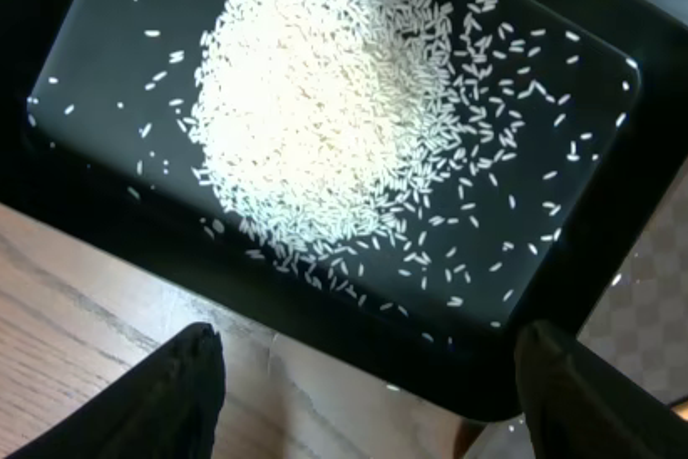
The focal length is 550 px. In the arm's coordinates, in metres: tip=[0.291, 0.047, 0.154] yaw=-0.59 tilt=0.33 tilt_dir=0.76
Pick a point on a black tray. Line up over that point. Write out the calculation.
Black tray: at (62, 183)
Where the gripper would land: (337, 183)
Error right in the image ≈ -0.125 m
Error up in the image ≈ 0.001 m
Image right, in the arm's axes = (cos(yaw), sin(yaw)) = (cos(-0.59), sin(-0.59)) = (0.831, -0.556)
Image up, in the arm's axes = (-sin(yaw), cos(yaw)) = (0.556, 0.831)
Move = error right × image right + error up × image up = -0.125 × (0.831, -0.556) + 0.001 × (0.556, 0.831) = (-0.103, 0.070) m
Target = tip + move = (0.291, 0.047) + (-0.103, 0.070) = (0.188, 0.117) m
Distance to move = √((-0.103)² + 0.070²) = 0.125 m
Lined up before the move (within 0.02 m)? 0.125 ≥ 0.02, so no
